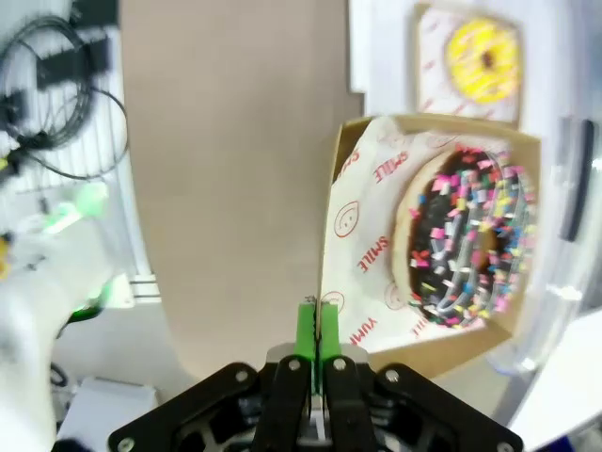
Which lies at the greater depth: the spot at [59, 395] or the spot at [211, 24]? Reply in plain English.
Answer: Of the two, the spot at [59, 395] and the spot at [211, 24], the farther is the spot at [59, 395].
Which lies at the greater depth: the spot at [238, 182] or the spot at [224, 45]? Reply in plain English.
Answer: Of the two, the spot at [238, 182] and the spot at [224, 45], the farther is the spot at [238, 182].
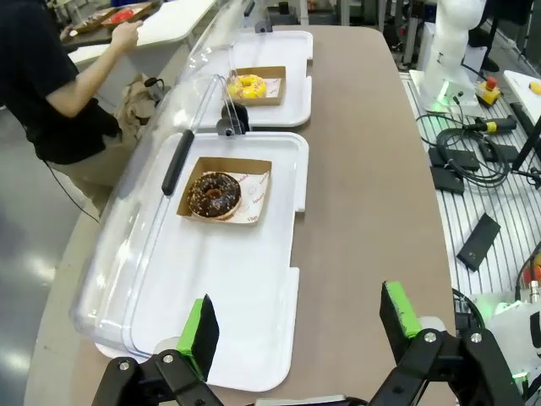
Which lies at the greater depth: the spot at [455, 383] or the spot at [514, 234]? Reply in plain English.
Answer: Of the two, the spot at [455, 383] and the spot at [514, 234], the farther is the spot at [514, 234].
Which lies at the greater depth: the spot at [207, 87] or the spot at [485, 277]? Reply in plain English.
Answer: Of the two, the spot at [207, 87] and the spot at [485, 277], the farther is the spot at [485, 277].
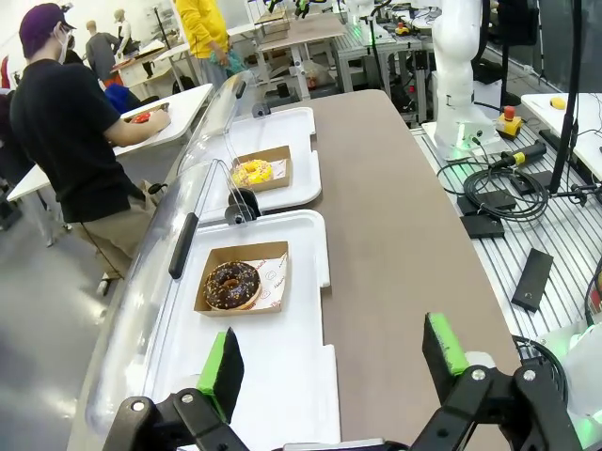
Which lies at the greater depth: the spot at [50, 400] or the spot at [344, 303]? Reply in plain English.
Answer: Of the two, the spot at [50, 400] and the spot at [344, 303], the farther is the spot at [50, 400].
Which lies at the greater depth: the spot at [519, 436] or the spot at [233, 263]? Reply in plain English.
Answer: Of the two, the spot at [519, 436] and the spot at [233, 263], the farther is the spot at [233, 263].
